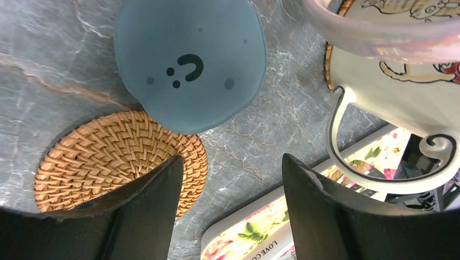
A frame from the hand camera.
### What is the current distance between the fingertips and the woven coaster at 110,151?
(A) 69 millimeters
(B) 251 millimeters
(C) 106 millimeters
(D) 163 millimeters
A

